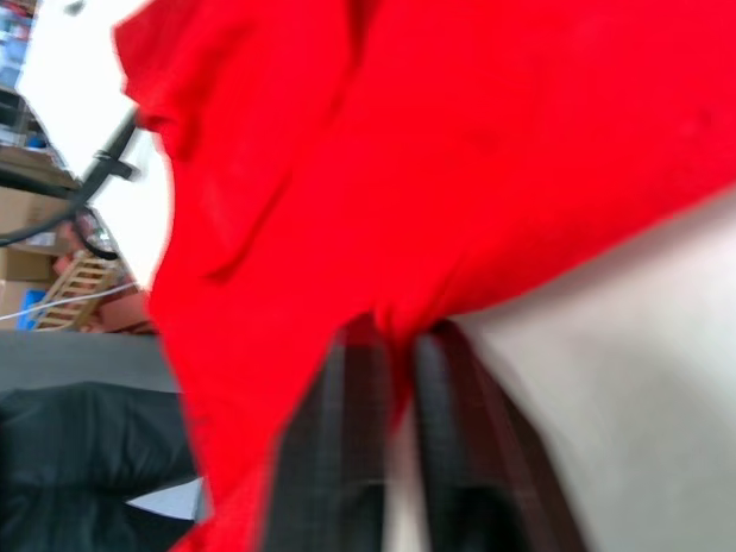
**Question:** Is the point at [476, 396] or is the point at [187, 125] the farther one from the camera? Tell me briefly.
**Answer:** The point at [187, 125], I'd say.

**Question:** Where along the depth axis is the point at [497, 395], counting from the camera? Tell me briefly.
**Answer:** 7.0cm.

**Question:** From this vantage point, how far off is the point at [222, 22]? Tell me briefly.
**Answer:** The point at [222, 22] sits about 18.5cm away.

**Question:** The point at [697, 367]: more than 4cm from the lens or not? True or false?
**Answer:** true

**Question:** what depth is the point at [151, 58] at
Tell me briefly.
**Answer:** I'd say 21.8cm.

